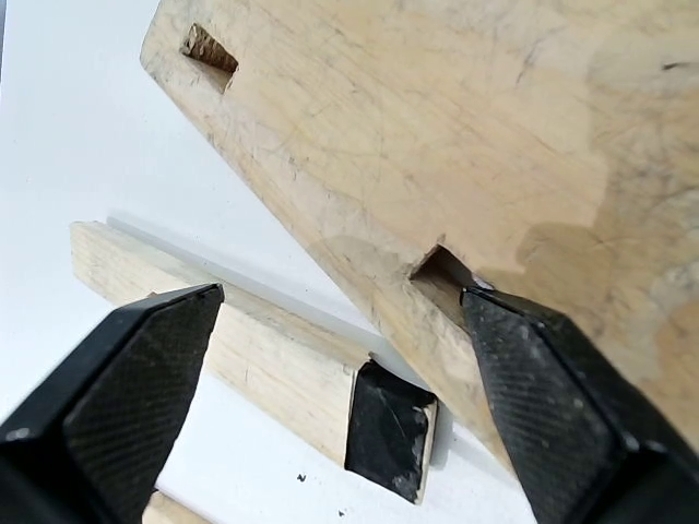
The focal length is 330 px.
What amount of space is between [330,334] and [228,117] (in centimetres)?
9.2

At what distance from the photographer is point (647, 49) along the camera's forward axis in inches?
2.57

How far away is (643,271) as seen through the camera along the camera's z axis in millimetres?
71

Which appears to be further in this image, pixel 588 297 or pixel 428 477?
pixel 428 477

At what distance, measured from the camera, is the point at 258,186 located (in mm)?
120

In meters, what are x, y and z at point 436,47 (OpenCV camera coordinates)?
(0.024, -0.064, 0.091)

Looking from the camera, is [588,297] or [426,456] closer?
[588,297]

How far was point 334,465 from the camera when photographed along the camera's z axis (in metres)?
0.137

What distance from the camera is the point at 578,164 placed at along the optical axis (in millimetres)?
77

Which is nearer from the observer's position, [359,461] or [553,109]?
[553,109]

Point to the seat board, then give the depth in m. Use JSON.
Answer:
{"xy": [438, 132], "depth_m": 0.092}

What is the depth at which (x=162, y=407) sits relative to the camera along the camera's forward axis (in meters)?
0.072

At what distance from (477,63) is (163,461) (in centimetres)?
12.2

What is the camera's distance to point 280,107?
115mm

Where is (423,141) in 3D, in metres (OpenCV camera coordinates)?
(0.021, -0.039, 0.094)

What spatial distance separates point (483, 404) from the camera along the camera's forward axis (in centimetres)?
8.8

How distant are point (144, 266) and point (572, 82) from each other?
178 mm
